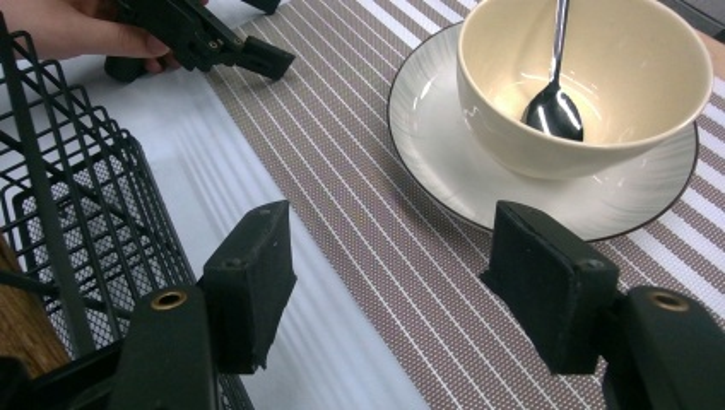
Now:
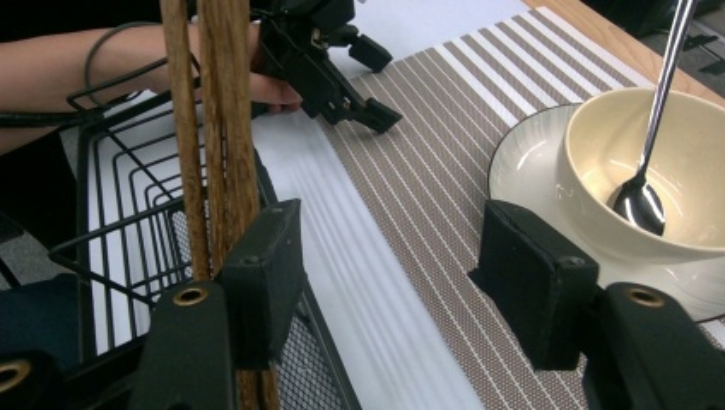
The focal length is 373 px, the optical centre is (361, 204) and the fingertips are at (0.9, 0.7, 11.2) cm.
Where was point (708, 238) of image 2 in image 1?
[627, 139]
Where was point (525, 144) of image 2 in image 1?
[431, 67]
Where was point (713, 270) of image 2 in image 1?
[636, 177]
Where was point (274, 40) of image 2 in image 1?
out of view
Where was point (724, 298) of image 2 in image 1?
[643, 205]
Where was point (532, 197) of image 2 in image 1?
[444, 125]
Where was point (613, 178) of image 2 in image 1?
[527, 92]
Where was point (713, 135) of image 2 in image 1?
[625, 26]
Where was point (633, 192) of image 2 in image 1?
[548, 103]
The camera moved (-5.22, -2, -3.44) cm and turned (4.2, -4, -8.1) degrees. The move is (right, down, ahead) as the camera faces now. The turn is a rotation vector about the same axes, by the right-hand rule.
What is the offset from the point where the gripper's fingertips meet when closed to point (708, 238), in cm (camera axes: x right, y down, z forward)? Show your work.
In image 1: (627, 139)
Lens distortion: small
Corrected for the turn = (627, 139) rotated by (-4.2, 4, 8.1) degrees = (671, 206)
Disparity in x = 671 − 708 = -37 px
Pixels from centre = 671 − 361 = 310 px
Depth = (focal length × move right − pixels from centre × move ahead) / disparity = (373 × (-5.22) − 310 × (-3.44)) / (-37) = (-1947.06 − (-1066.4)) / (-37) = -880.66 / (-37) = 23.8 cm
Right of the camera ≈ 22.4 cm
Down from the camera ≈ 2.2 cm
From the fingertips = (right, down, depth) − fingertips = (22.4, 2.2, 23.8) − (0.9, 0.7, 11.2) = (21.5, 1.5, 12.6) cm
Would closing now pinch that exact spot? no
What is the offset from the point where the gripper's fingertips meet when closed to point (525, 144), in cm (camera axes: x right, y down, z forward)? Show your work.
In image 1: (431, 67)
Lens distortion: small
Corrected for the turn = (431, 67) rotated by (-4.2, 4, 8.1) degrees = (473, 108)
Disparity in x = 473 − 525 = -52 px
Pixels from centre = 473 − 361 = 112 px
Depth = (focal length × move right − pixels from centre × move ahead) / disparity = (373 × (-5.22) − 112 × (-3.44)) / (-52) = (-1947.06 − (-385.28)) / (-52) = -1561.78 / (-52) = 30.0 cm
Right of the camera = (x − centre x) × depth / focal length = (525 − 361) × 30.0 / 373 = 13.2 cm
Down from the camera = (y − centre y) × depth / focal length = (144 − 204) × 30.0 / 373 = -4.8 cm
From the fingertips = (right, down, depth) − fingertips = (13.2, -4.8, 30.0) − (0.9, 0.7, 11.2) = (12.3, -5.5, 18.8) cm
Would closing now pinch that exact spot? no
